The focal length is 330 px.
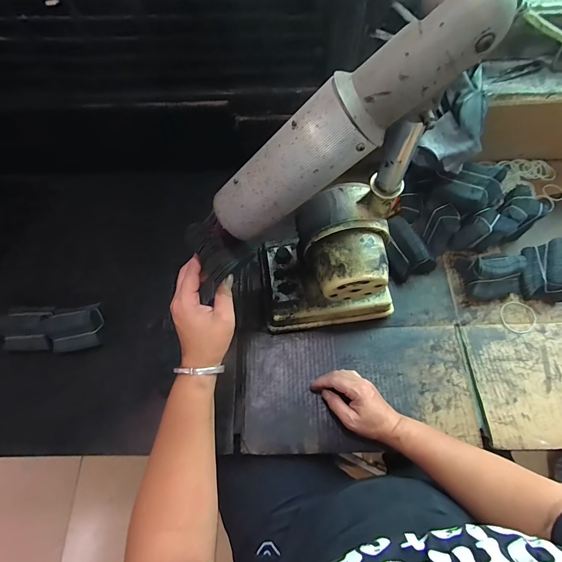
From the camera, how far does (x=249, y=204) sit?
0.312 m

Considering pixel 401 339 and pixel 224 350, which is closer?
pixel 224 350

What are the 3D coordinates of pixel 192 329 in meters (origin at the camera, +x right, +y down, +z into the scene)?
(-0.097, 0.053, 0.360)

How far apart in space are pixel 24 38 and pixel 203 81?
256 mm

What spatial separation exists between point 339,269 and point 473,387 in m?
0.325

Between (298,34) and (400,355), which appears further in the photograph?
(400,355)

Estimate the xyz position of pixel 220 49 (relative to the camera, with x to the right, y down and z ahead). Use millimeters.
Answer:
(-90, -347, 494)

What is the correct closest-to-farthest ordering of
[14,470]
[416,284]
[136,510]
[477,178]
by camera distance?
[136,510], [477,178], [416,284], [14,470]

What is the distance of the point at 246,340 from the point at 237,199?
12.64 inches

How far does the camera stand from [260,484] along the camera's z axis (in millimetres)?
509

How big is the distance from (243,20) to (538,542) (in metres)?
0.654

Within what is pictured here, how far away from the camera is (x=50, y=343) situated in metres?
0.551

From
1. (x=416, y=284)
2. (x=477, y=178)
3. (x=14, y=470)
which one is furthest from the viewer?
(x=14, y=470)

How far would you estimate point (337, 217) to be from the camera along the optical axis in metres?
0.435

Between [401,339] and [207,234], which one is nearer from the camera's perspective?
[207,234]

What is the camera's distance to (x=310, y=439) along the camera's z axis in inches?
20.56

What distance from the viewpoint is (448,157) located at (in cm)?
51.6

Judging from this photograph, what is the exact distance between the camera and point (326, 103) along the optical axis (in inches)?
9.74

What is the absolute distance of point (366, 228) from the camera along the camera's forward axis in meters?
0.433

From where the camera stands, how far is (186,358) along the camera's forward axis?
0.371m

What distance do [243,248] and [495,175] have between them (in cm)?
43.2

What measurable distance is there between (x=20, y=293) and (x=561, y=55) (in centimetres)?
108.2

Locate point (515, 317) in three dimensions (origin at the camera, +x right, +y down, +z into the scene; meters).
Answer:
(0.413, 0.064, 0.579)
